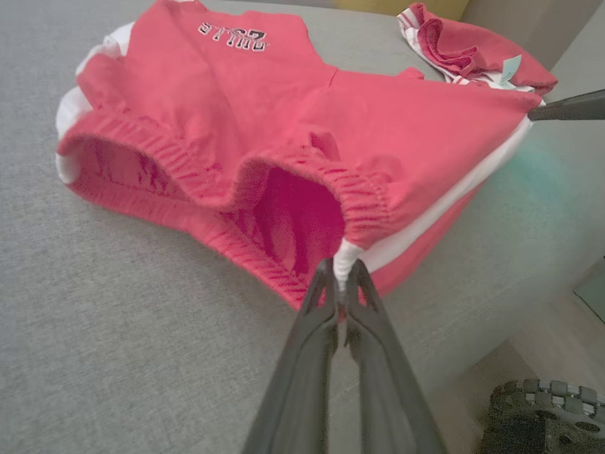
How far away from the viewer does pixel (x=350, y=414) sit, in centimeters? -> The camera is 15.6 centimeters from pixel (x=350, y=414).
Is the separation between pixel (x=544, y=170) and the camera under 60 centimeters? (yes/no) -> Yes
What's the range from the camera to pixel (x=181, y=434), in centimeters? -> The depth is 14.0 centimeters.
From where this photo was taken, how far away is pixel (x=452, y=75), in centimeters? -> Looks like 35.6 centimeters.
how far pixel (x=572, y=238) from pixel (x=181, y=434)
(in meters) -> approx 0.357 meters
